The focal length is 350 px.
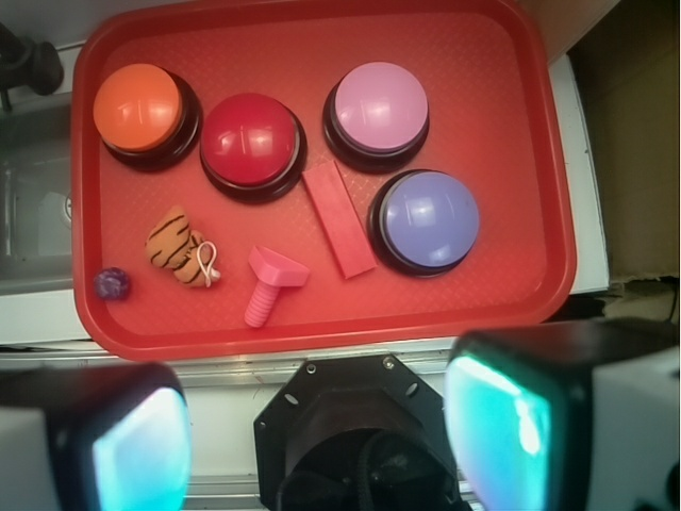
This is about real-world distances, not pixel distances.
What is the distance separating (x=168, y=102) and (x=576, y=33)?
33.1 centimetres

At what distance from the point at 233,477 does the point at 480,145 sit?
34.8 cm

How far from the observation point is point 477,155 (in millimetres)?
295

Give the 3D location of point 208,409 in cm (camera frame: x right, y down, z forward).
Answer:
(-9.4, 12.1, 28.2)

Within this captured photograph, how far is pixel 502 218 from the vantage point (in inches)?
11.51

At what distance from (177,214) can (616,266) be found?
0.369m

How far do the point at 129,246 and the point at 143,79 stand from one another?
0.132 meters

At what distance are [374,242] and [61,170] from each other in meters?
0.284

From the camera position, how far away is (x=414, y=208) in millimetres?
258

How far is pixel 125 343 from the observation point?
0.888 feet

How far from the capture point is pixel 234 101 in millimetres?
256

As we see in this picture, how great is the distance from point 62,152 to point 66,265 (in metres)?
0.102

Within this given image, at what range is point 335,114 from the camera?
267 mm

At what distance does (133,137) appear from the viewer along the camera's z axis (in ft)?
0.846

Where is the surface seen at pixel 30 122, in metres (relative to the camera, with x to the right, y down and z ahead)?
(-0.270, -0.127, 0.297)

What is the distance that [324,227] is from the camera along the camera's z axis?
282mm

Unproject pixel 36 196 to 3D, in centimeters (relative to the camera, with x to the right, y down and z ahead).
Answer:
(-25.9, -5.8, 29.8)

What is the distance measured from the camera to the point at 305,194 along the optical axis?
0.291 metres
